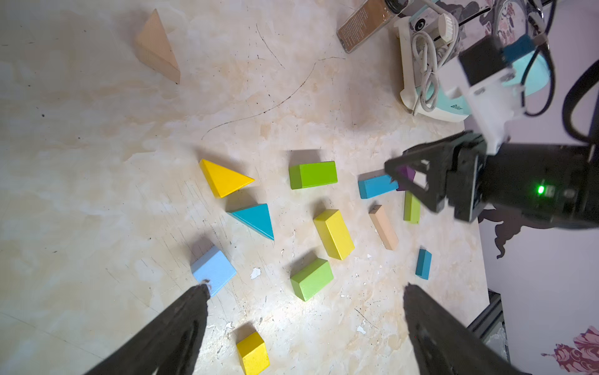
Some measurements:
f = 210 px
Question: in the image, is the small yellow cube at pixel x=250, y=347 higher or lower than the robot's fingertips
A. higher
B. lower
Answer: B

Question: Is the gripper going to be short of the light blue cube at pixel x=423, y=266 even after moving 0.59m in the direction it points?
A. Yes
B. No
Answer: B

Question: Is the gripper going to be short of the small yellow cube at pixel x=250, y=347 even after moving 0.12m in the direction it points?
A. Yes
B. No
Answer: B

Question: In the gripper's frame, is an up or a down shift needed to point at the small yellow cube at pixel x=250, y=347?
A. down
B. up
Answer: A

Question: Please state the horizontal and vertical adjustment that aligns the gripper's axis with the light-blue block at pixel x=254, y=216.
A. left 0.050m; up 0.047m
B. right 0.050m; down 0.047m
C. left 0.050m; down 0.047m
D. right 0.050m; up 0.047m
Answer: C

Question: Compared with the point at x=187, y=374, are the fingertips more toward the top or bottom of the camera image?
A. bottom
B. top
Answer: B

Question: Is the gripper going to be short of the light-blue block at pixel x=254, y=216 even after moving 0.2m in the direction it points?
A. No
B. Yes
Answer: A

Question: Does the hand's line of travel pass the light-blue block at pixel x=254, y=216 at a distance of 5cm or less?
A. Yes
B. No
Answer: B

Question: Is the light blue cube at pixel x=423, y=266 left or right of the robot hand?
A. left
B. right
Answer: B

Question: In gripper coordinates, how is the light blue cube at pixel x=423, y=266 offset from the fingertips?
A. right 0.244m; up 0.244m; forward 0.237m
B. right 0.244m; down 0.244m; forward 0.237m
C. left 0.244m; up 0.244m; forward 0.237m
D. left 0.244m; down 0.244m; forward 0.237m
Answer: B

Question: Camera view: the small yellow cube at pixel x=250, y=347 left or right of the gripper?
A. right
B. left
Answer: B

